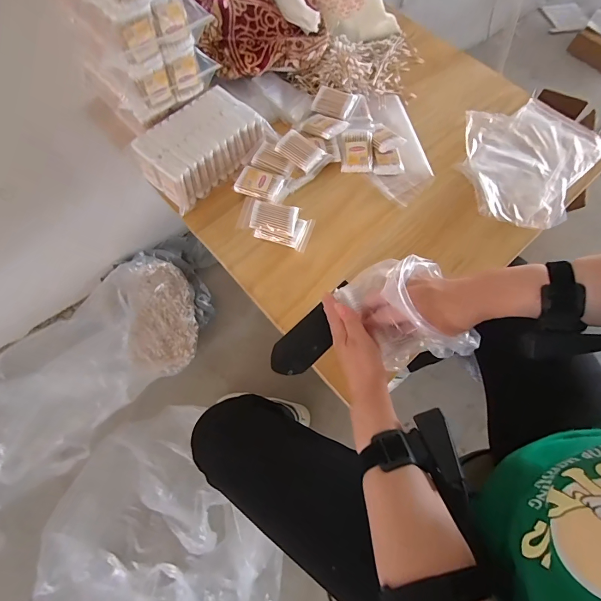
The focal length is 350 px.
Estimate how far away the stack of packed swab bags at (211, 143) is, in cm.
61.8
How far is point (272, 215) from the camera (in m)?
0.57
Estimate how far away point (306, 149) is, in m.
0.61
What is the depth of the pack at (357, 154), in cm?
65.1
